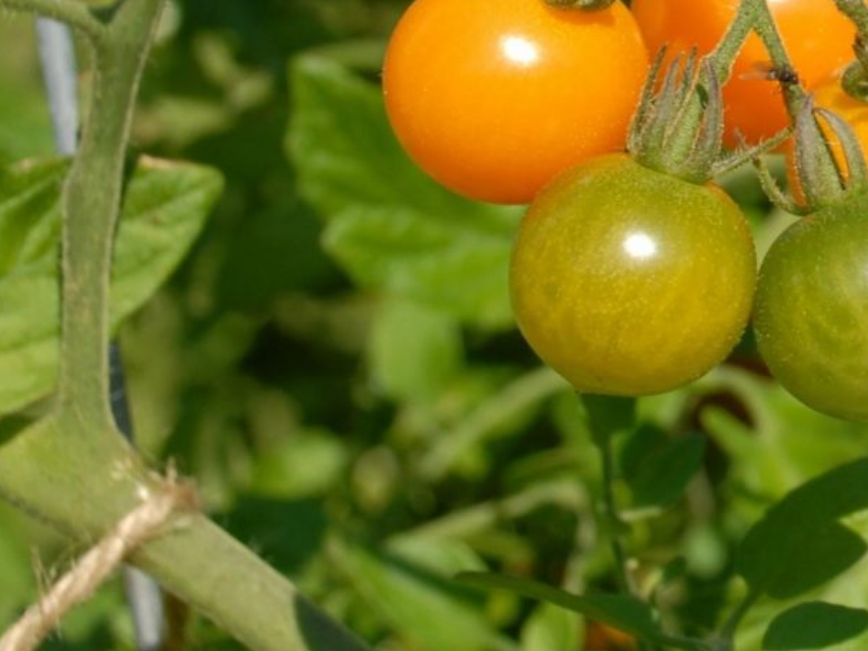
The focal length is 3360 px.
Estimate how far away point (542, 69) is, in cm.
32.0
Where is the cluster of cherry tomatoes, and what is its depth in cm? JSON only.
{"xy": [659, 204], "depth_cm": 30.5}
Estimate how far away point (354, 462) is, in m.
0.542
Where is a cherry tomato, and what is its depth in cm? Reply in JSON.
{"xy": [798, 12], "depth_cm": 33.8}
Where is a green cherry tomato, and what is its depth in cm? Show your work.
Pixel: (630, 277)
Edges: (510, 259), (751, 295)
Apparent size = √((751 − 510)² + (295 − 259)²) = 244 px
Real size ≈ 2.2 cm
Depth = focal length × real size / apparent size = 3360 × 2.2 / 244 = 30.3 cm
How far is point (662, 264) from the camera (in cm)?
30.3
